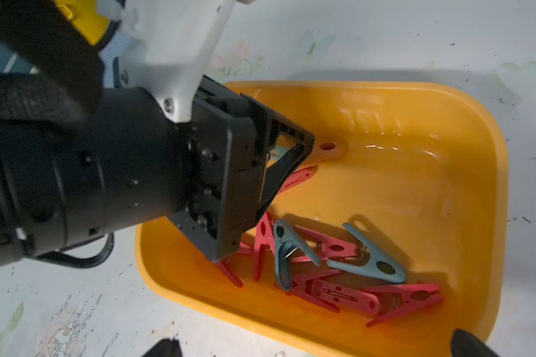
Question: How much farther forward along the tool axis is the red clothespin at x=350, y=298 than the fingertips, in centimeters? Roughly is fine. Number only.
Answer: 9

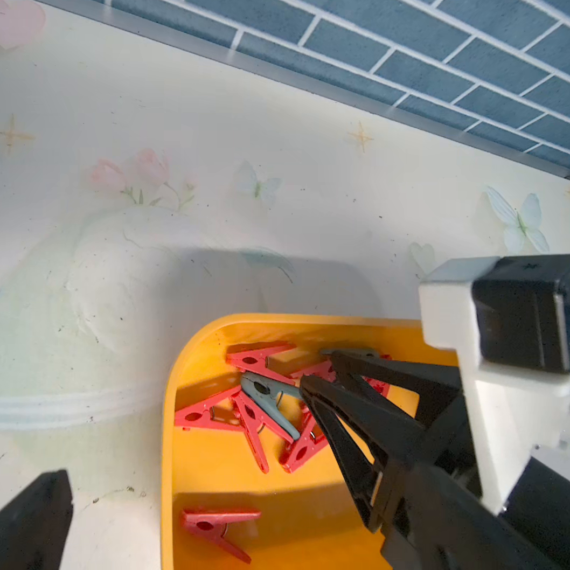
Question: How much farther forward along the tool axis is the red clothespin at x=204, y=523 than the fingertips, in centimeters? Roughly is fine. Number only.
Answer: 8

